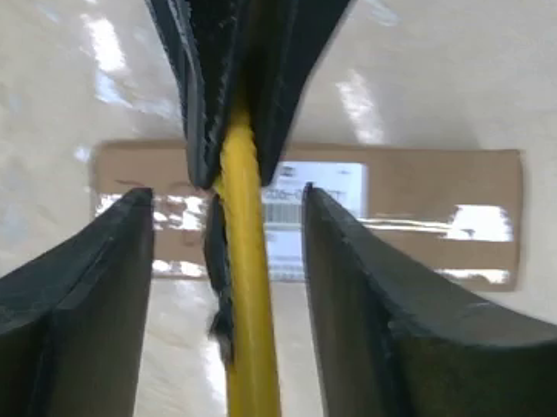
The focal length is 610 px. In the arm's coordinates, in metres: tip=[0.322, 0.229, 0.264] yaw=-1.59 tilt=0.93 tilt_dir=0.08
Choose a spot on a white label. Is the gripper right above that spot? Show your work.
White label: pixel (339, 179)
Where the gripper would land: (224, 200)
Gap right in the picture ≈ 0.037 m
Gap up in the picture ≈ -0.002 m
Picture right, in the arm's axes = (cos(yaw), sin(yaw)) = (cos(-1.59), sin(-1.59)) = (-0.019, -1.000)
Picture up, in the arm's axes = (-sin(yaw), cos(yaw)) = (1.000, -0.019)
Move = gap right × picture right + gap up × picture up = 0.037 × (-0.019, -1.000) + (-0.002) × (1.000, -0.019) = (-0.003, -0.037) m
Target = tip + move = (0.322, 0.229) + (-0.003, -0.037) = (0.319, 0.192) m
Length of the move = √((-0.003)² + (-0.037)²) = 0.037 m
Lined up (within 0.02 m)? 0.037 ≥ 0.02, so no
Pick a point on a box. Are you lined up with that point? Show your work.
Box: pixel (445, 206)
Where the gripper would land: (224, 200)
Gap right in the picture ≈ 0.092 m
Gap up in the picture ≈ -0.016 m
Picture right, in the arm's axes = (cos(yaw), sin(yaw)) = (cos(-1.59), sin(-1.59)) = (-0.019, -1.000)
Picture up, in the arm's axes = (-sin(yaw), cos(yaw)) = (1.000, -0.019)
Move = gap right × picture right + gap up × picture up = 0.092 × (-0.019, -1.000) + (-0.016) × (1.000, -0.019) = (-0.018, -0.092) m
Target = tip + move = (0.322, 0.229) + (-0.018, -0.092) = (0.304, 0.137) m
Length of the move = √((-0.018)² + (-0.092)²) = 0.094 m
Lined up (within 0.02 m)? 0.094 ≥ 0.02, so no
